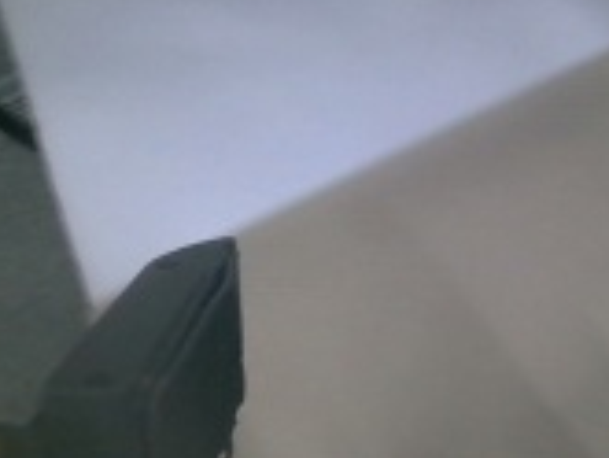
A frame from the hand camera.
* **shallower of the spot at (581, 216) and the spot at (182, 260):** the spot at (182, 260)
* **camera-to-spot at (31, 271) distance:** 1.08 m
* **the spot at (341, 334) camera distance:** 0.14 m
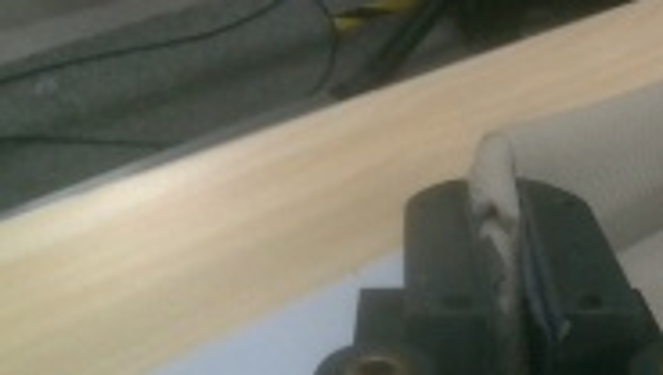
* **shallower of the spot at (153, 279) and the spot at (48, 37):** the spot at (153, 279)
* **camera-to-spot at (73, 272) distance:** 0.30 m
* **the spot at (9, 113) camera distance:** 1.36 m
